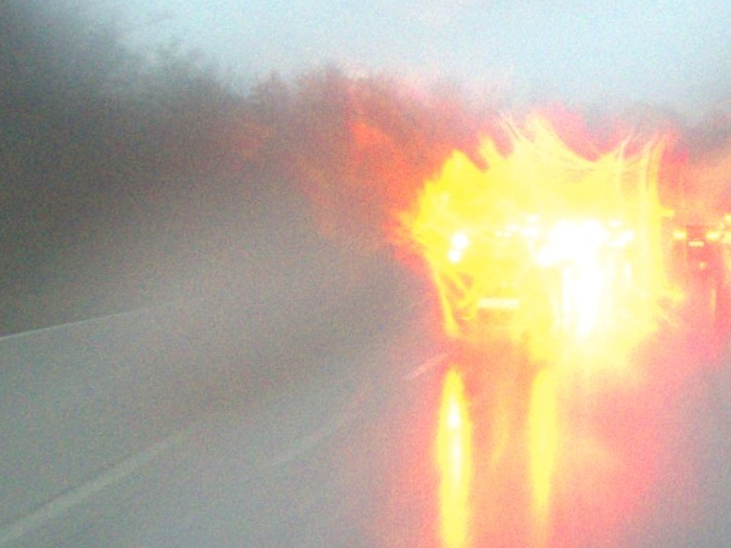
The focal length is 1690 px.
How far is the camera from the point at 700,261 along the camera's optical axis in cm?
5617

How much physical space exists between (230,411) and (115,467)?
315 centimetres

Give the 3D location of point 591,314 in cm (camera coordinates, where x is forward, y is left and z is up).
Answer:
(2090, -279, -48)

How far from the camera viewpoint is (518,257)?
20844mm

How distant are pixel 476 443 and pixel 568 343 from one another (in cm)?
163

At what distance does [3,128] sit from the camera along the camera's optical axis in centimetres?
4295

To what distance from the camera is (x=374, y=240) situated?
57901mm

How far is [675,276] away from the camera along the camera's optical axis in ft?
185

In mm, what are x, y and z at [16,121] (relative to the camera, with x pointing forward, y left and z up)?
(42966, 8408, 3549)

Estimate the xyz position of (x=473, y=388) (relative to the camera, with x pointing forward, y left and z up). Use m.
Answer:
(21.03, -1.34, -1.36)

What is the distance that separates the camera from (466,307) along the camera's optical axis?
21.0 metres

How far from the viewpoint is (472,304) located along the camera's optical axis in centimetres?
2100

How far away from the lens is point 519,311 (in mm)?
20915

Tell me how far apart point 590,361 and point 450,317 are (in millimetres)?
1820

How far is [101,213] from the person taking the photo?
1830 inches

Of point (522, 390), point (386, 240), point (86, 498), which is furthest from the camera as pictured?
point (386, 240)

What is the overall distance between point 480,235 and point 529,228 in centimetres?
64

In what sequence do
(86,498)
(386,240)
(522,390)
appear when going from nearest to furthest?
(86,498) < (522,390) < (386,240)

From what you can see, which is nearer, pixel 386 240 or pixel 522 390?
pixel 522 390

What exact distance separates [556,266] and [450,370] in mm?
1802

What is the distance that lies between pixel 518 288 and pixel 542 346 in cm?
75

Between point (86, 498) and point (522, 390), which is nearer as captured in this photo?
point (86, 498)
